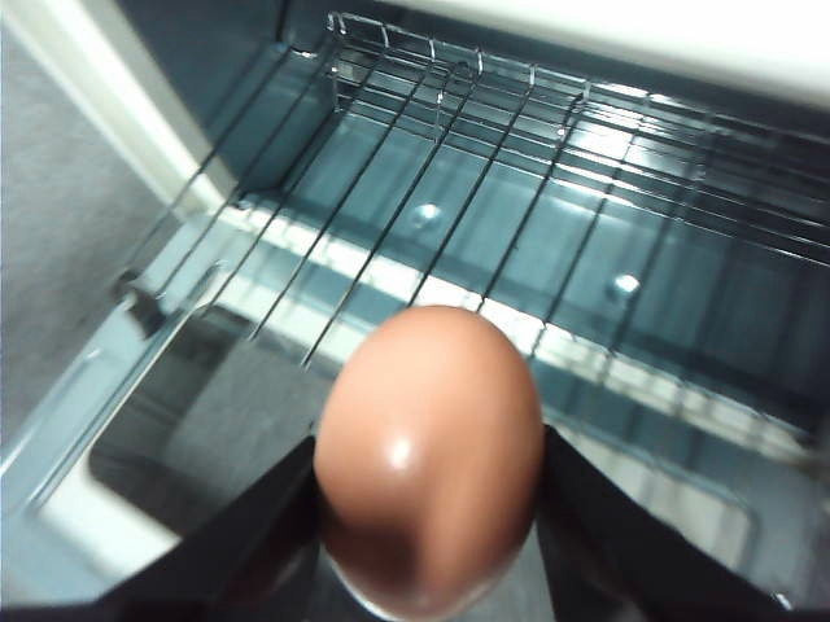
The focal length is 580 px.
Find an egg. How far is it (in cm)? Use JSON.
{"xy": [431, 437], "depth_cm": 9.4}
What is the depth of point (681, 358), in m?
0.238
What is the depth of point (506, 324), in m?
0.243
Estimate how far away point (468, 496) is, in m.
0.093
